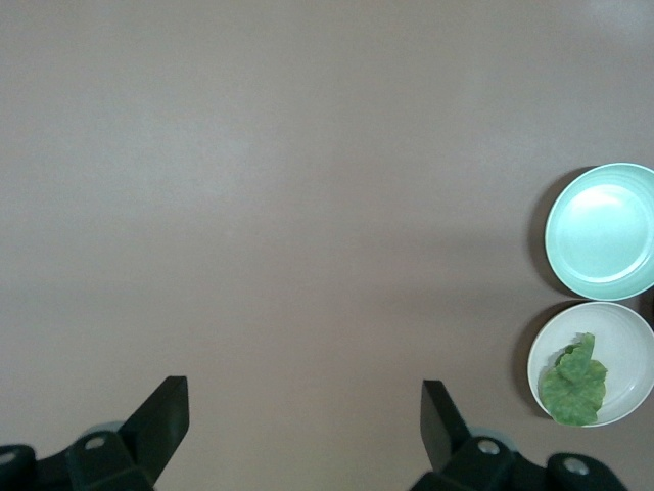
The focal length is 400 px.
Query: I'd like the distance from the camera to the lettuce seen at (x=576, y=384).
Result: It's about 59.5 cm away.
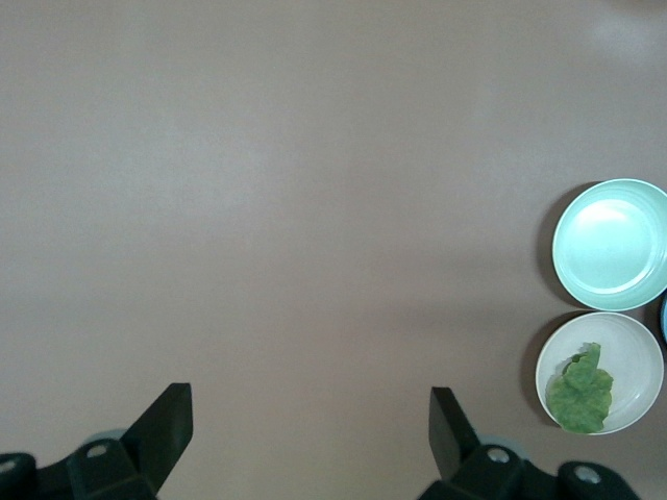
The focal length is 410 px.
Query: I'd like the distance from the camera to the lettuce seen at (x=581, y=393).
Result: It's about 62.4 cm away.
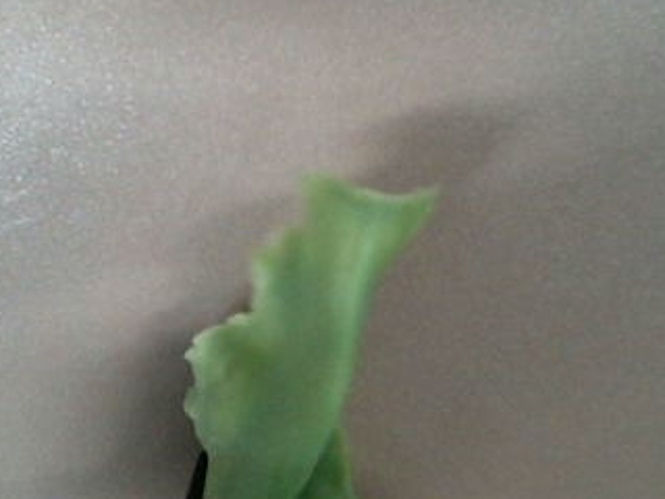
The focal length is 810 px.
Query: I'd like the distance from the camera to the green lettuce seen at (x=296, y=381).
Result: It's about 13.9 cm away.
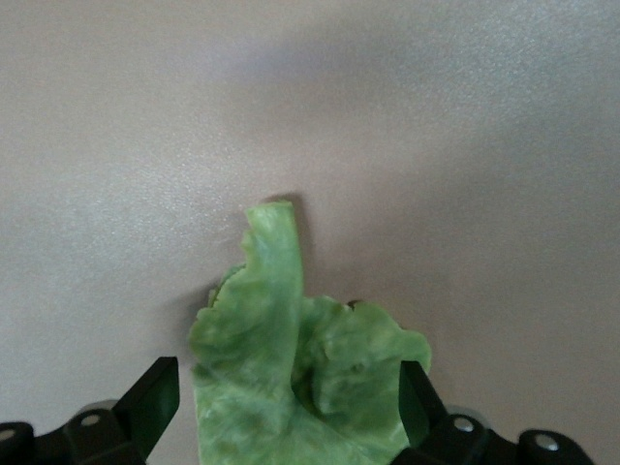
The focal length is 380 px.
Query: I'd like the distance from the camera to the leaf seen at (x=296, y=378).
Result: It's about 15.5 cm away.
